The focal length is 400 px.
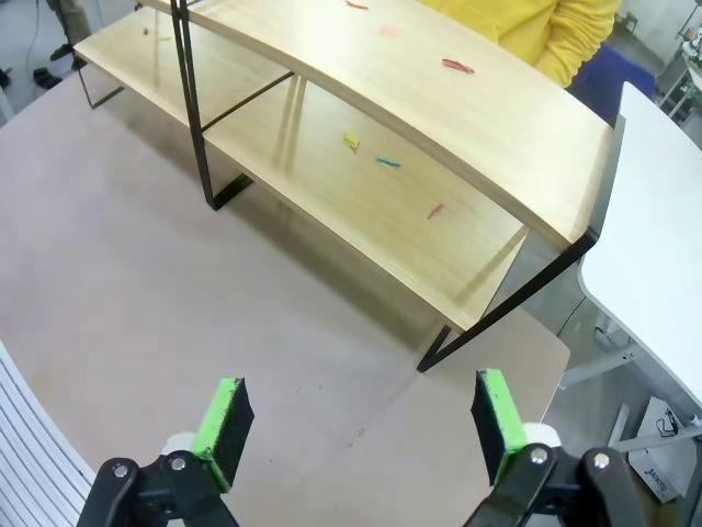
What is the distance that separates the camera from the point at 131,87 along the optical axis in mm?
485

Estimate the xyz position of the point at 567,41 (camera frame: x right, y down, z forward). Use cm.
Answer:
(42.5, -45.2, 60.4)

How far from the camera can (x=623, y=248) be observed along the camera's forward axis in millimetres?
728

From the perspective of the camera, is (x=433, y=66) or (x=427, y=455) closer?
(x=433, y=66)

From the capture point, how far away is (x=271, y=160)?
456mm

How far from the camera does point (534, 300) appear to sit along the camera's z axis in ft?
4.74

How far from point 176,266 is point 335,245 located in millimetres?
243

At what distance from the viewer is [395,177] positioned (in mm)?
476

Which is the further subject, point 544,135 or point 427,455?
point 427,455

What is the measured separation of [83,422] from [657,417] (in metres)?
1.93

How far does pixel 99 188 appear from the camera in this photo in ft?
1.91

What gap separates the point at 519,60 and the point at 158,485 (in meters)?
0.44

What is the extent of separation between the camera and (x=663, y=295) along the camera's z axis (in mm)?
693

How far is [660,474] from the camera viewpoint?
1125 millimetres

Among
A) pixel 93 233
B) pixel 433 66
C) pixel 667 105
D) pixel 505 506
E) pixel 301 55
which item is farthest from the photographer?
pixel 667 105

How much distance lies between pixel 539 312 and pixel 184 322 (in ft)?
4.37

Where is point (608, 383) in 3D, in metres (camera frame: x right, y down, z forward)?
(1.078, 0.471, 1.377)

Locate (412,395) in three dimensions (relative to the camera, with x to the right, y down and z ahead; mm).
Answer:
(84, 170, 522)

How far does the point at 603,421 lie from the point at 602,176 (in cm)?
146.8

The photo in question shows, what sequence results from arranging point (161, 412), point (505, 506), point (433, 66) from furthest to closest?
point (161, 412) → point (433, 66) → point (505, 506)

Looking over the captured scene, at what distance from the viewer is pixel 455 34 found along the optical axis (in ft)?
1.11

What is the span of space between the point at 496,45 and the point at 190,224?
1.615ft

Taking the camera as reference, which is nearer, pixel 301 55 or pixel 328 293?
pixel 301 55
